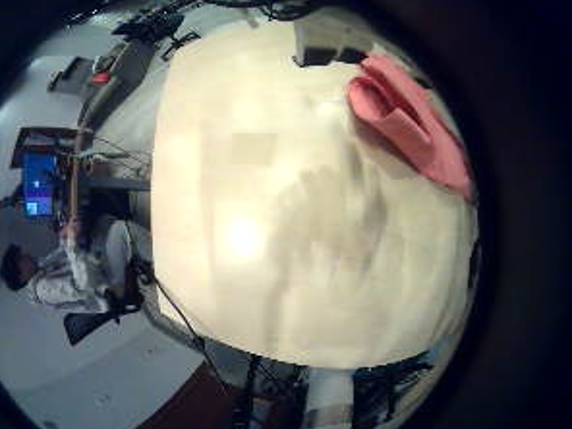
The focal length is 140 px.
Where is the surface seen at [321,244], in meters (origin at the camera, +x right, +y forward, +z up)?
(0.047, 0.191, -0.036)

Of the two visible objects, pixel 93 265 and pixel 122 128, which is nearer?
pixel 93 265

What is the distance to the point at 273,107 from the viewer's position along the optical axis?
7.58 inches

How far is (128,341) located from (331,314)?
202.2 centimetres

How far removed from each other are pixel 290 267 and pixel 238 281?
0.08m

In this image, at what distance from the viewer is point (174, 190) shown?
201mm

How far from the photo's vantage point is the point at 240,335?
0.644 ft

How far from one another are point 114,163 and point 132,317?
2.30m

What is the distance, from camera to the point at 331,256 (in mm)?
191

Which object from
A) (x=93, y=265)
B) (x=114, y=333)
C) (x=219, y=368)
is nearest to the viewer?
(x=93, y=265)

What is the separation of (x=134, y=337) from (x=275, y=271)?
2011 mm

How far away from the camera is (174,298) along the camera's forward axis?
0.20 meters

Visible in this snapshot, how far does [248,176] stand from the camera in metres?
0.20

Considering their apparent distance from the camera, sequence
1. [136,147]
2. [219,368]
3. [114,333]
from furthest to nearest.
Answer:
[136,147] → [114,333] → [219,368]

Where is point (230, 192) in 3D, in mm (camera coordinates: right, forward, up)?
(-75, 196, 33)

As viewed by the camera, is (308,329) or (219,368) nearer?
(308,329)

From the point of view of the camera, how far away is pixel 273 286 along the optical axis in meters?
0.19

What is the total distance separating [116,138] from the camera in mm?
1081

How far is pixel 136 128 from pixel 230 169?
222.6 cm

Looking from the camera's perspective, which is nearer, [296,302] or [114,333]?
[296,302]

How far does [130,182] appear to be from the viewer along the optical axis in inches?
22.79

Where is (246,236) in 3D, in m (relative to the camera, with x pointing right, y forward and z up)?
(-0.053, 0.196, -0.031)

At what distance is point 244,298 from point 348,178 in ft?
0.73
